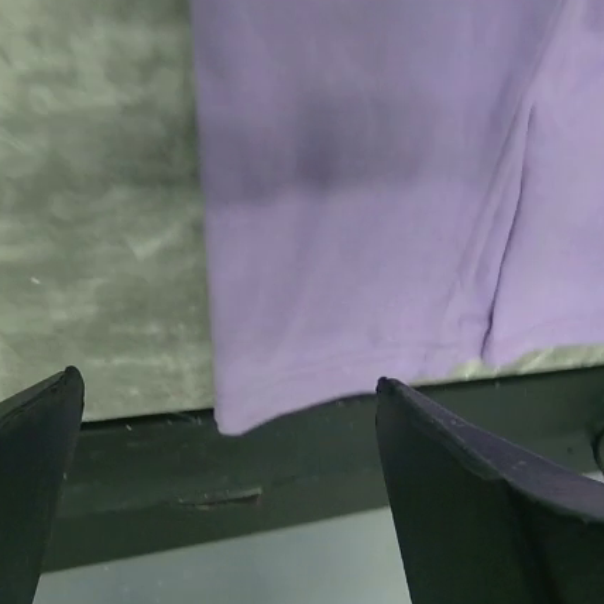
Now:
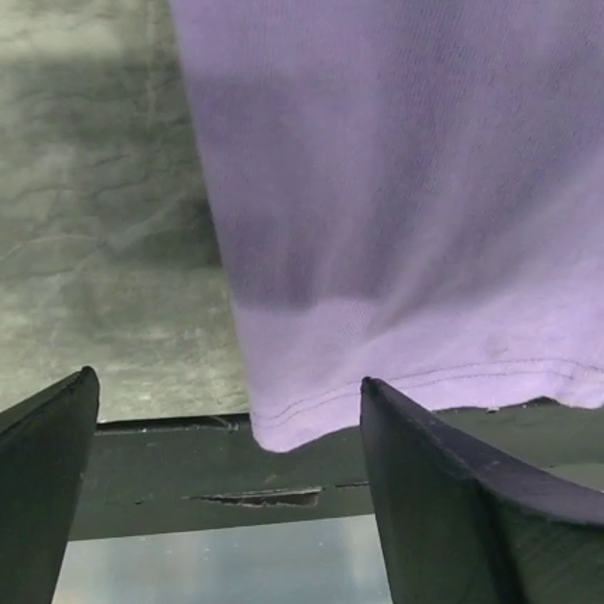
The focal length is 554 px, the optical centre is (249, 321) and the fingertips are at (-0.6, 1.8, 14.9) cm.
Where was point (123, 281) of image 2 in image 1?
[138, 283]
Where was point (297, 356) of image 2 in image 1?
[250, 338]
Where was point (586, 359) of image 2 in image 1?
[432, 340]
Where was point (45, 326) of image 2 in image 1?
[78, 322]
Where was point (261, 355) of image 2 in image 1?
[226, 335]
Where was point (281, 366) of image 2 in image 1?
[239, 347]
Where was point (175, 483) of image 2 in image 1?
[145, 488]
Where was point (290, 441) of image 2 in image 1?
[242, 422]
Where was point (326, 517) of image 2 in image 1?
[265, 528]
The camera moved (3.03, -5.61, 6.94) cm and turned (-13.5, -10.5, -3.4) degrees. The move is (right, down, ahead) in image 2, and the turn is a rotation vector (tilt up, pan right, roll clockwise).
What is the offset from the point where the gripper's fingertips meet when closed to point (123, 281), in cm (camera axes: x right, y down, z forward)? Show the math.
Same point in image 1: (138, 283)
Lens distortion: small
With the camera's turn undone = (138, 283) rotated by (13.5, 10.5, 3.4) degrees = (245, 145)
Parallax in y = 145 - 281 = -136 px
Pixels from centre = 145 - 321 = -176 px
Depth = (focal length · move down - pixels from centre · move ahead) / parallax = (554 · (-5.61) - (-176) · 6.94) / (-136) = (-3107.94 - (-1221.44)) / (-136) = -1886.5 / (-136) = 13.9 cm
Right of the camera = (x - centre x) · depth / focal length = (123 - 249) · 13.9 / 554 = -3.2 cm
Down from the camera = (y - centre y) · depth / focal length = (281 - 321) · 13.9 / 554 = -1.0 cm
From the fingertips = (right, down, depth) - fingertips = (-3.2, -1.0, 13.9) - (-0.6, 1.8, 14.9) = (-2.6, -2.8, -1.0) cm
Is that point where the fingertips would close? no
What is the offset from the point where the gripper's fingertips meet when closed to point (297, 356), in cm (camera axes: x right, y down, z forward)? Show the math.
Same point in image 1: (250, 338)
Lens distortion: small
With the camera's turn undone = (250, 338) rotated by (13.5, 10.5, 3.4) degrees = (357, 208)
Parallax in y = 208 - 356 = -148 px
Pixels from centre = 208 - 321 = -113 px
Depth = (focal length · move down - pixels from centre · move ahead) / parallax = (554 · (-5.61) - (-113) · 6.94) / (-148) = (-3107.94 - (-784.22)) / (-148) = -2323.72 / (-148) = 15.7 cm
Right of the camera = (x - centre x) · depth / focal length = (297 - 249) · 15.7 / 554 = 1.4 cm
Down from the camera = (y - centre y) · depth / focal length = (356 - 321) · 15.7 / 554 = 1.0 cm
From the fingertips = (right, down, depth) - fingertips = (1.4, 1.0, 15.7) - (-0.6, 1.8, 14.9) = (2.0, -0.8, 0.8) cm
Is that point where the fingertips would close? maybe
